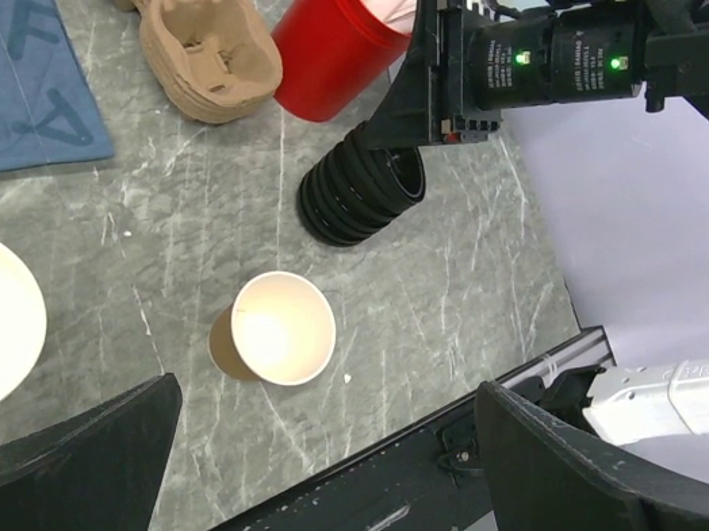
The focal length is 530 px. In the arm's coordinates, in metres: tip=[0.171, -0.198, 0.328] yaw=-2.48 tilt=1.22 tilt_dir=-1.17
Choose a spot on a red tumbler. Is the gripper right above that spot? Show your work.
Red tumbler: at (334, 46)
Spot straight below the gripper: (97, 435)
Gap right in the image ≈ 0.135 m
Gap up in the image ≈ 0.342 m
Image right, in the arm's axes = (cos(yaw), sin(yaw)) = (cos(-2.48), sin(-2.48)) = (-0.789, -0.614)
Image up, in the arm's axes = (-sin(yaw), cos(yaw)) = (0.614, -0.789)
Move = gap right × image right + gap up × image up = 0.135 × (-0.789, -0.614) + 0.342 × (0.614, -0.789) = (0.103, -0.353) m
New position = tip + move = (0.171, -0.198) + (0.103, -0.353) = (0.274, -0.551) m
Length of the move = √(0.103² + (-0.353)²) = 0.368 m
Lined up (within 0.02 m)? 0.368 ≥ 0.02, so no
